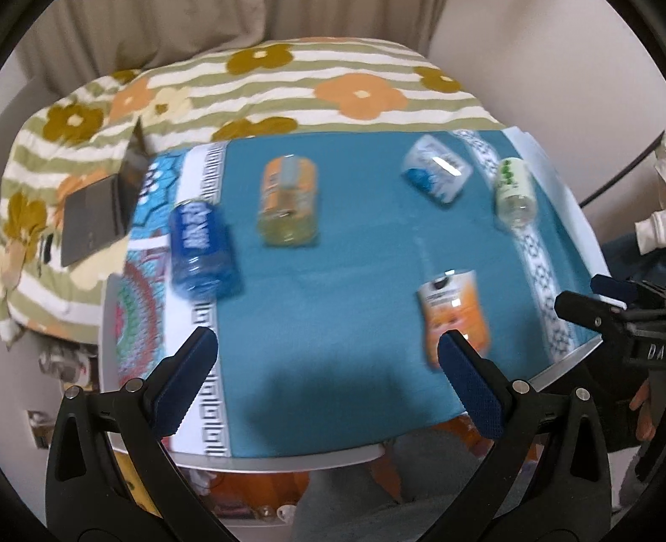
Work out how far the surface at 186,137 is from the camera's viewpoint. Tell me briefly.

Seen from the camera, the surface at 186,137 lies at a depth of 0.589 meters.

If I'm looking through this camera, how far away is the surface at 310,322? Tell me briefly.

The depth of the surface at 310,322 is 0.255 meters.

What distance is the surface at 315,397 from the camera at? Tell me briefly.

In camera coordinates, the surface at 315,397 has a depth of 0.228 meters.

